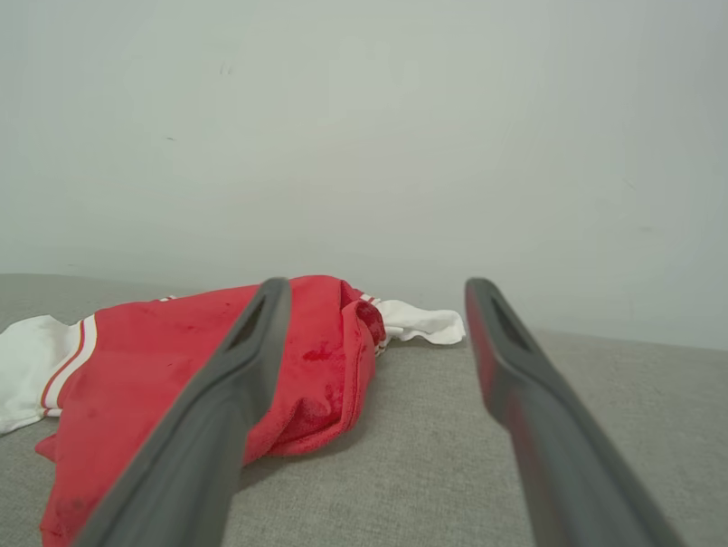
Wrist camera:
In the depth comparison of the spot at pixel (254,531) and the spot at pixel (118,62), the closer one is the spot at pixel (254,531).
In the depth comparison of the spot at pixel (182,372) and the spot at pixel (610,142), the closer one is the spot at pixel (182,372).
In the depth comparison of the spot at pixel (609,183) and the spot at pixel (132,385), the closer one is the spot at pixel (132,385).
Measured in 3D, the distance from the spot at pixel (610,142) to the spot at pixel (132,385) is 53.3 cm.
The z-distance from the camera to the spot at pixel (507,280) is 58.3 cm.
